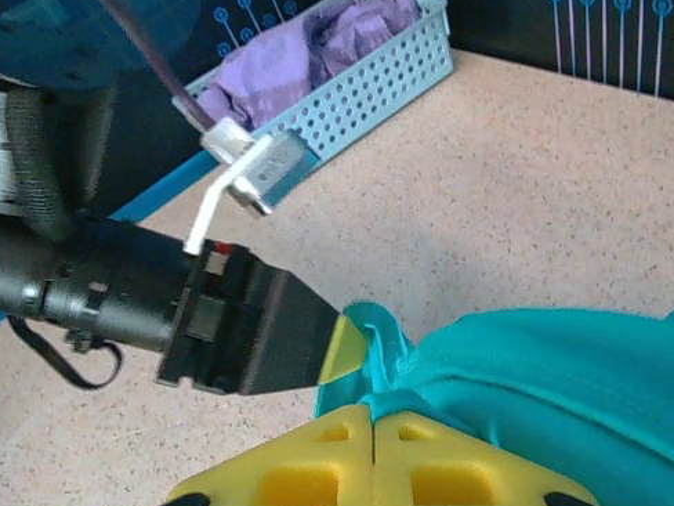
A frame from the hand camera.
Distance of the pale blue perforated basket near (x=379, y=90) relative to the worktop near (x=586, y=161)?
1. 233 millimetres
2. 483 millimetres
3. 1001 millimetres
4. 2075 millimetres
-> 1
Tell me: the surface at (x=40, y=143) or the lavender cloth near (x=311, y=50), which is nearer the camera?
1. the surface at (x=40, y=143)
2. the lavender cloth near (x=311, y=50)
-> 1
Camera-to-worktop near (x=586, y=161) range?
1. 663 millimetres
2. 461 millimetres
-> 2
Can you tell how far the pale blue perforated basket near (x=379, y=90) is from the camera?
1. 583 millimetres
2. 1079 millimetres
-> 1
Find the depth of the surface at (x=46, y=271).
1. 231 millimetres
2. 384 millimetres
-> 1
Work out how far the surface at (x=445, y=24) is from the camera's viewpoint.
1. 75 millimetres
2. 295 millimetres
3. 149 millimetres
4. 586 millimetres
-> 4
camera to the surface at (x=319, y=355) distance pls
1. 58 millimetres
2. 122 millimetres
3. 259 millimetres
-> 3
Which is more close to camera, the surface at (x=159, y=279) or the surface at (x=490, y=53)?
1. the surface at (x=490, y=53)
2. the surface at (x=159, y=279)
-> 2
